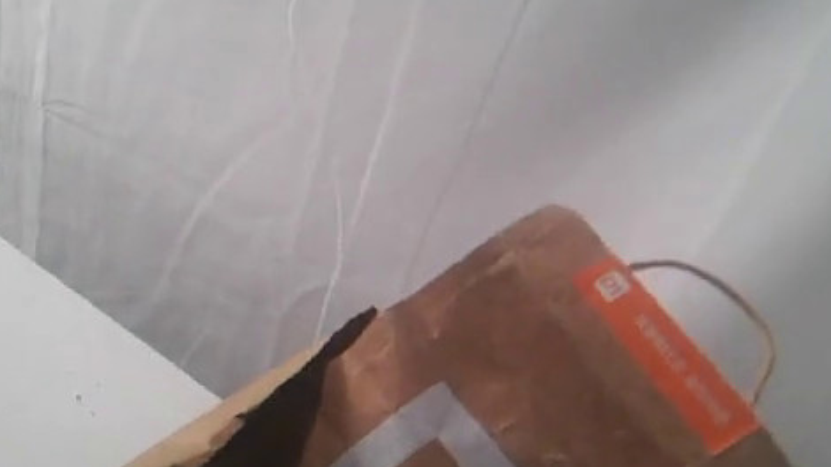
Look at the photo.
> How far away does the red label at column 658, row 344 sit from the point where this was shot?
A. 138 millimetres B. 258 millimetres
B. 258 millimetres
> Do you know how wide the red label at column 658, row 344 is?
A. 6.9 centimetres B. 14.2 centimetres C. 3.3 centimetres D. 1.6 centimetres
D. 1.6 centimetres
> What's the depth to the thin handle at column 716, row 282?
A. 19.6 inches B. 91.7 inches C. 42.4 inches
A. 19.6 inches
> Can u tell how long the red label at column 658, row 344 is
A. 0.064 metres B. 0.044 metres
A. 0.064 metres
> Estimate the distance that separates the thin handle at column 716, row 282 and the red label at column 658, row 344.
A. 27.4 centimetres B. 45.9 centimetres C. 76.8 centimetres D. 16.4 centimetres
A. 27.4 centimetres
